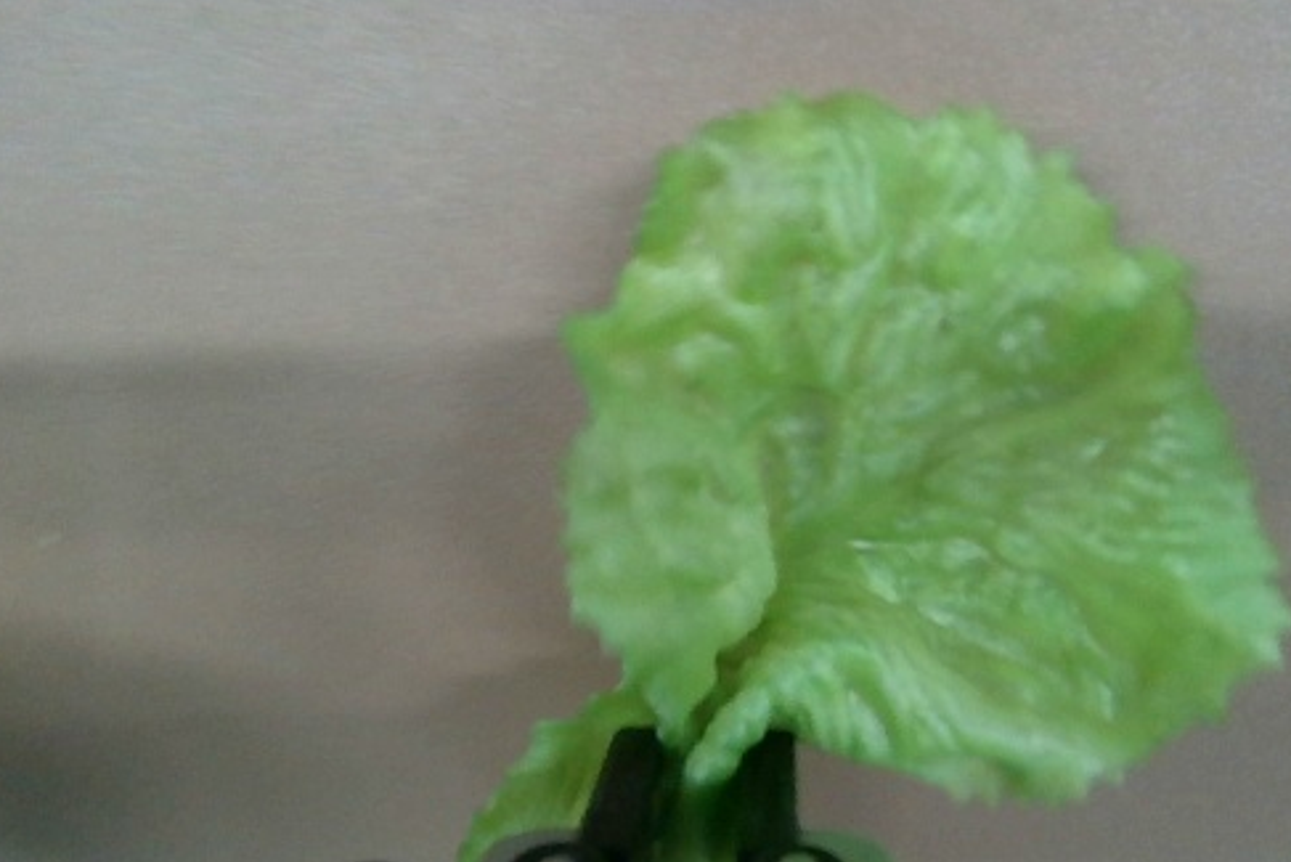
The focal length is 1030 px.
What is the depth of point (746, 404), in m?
0.156
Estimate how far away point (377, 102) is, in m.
0.164
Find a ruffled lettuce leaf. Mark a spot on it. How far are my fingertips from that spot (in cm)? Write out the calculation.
Where the fingertips would meet: pixel (707, 794), depth ≈ 16.4 cm
Ruffled lettuce leaf: pixel (902, 481), depth ≈ 16.0 cm
Ahead = object depth - fingertip depth = 16.0 - 16.4 = -0.4 cm
Right of the fingertips ≈ 3.1 cm
Down from the fingertips ≈ -5.0 cm
Straight-line distance = √(ahead² + right² + down²) = √((-0.4)² + 3.1² + (-5.0)²) = 5.9 cm
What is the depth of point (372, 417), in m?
0.174
